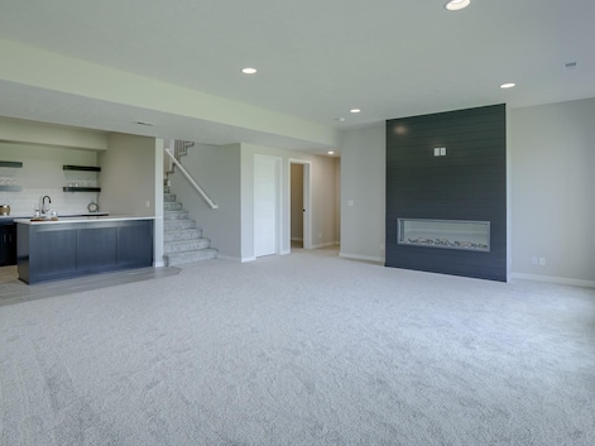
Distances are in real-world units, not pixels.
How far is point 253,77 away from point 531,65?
299 centimetres

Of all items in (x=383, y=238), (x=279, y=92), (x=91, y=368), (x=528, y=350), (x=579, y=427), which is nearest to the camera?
(x=579, y=427)

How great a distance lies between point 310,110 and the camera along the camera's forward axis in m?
6.00

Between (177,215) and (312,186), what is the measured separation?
329 centimetres

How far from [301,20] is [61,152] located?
7.14 metres

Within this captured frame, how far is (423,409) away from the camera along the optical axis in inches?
92.1

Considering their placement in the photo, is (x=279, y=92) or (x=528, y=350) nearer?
(x=528, y=350)

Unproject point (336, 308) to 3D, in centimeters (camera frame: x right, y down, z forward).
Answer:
(43, 96, 434)

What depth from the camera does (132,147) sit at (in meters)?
7.31

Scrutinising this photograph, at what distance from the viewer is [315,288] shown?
17.3 feet

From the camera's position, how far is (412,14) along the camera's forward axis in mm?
2886

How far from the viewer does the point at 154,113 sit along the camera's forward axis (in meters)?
4.53

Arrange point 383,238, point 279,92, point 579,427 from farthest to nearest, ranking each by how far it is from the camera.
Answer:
point 383,238, point 279,92, point 579,427

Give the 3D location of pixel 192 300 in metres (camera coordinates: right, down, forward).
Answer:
(-1.31, 0.95, 4.61)

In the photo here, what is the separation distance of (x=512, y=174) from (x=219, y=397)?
5.70 meters

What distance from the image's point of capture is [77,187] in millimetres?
7989

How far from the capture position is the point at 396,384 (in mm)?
2631

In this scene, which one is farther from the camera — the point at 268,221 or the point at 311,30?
the point at 268,221

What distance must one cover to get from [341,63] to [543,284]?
4421mm

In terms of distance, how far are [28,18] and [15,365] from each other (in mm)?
2674

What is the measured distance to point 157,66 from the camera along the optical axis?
3815mm

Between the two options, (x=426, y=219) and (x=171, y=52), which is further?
(x=426, y=219)

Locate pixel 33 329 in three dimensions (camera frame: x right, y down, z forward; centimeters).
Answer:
(-254, 102, 346)
